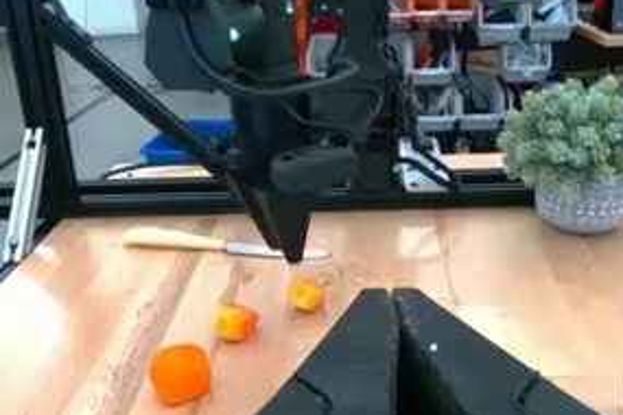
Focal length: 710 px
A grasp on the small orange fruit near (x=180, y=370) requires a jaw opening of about 1.6 inches.
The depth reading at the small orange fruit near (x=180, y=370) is 19.0 inches.
